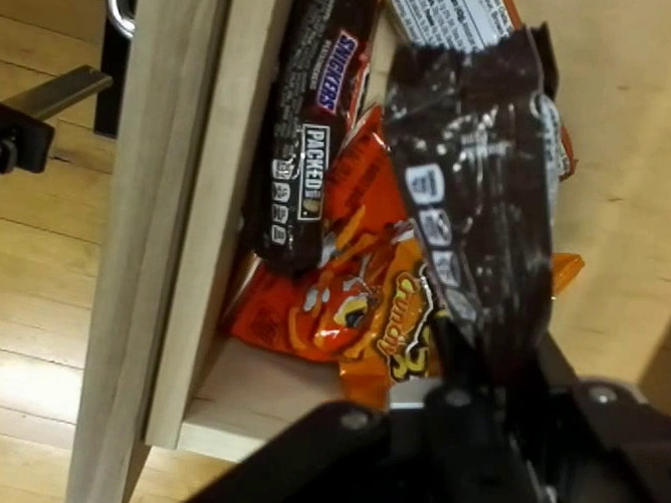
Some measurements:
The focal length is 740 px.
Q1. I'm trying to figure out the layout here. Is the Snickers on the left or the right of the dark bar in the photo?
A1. Left

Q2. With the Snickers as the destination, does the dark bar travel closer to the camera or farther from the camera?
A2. Farther

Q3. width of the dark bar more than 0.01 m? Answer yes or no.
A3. Yes

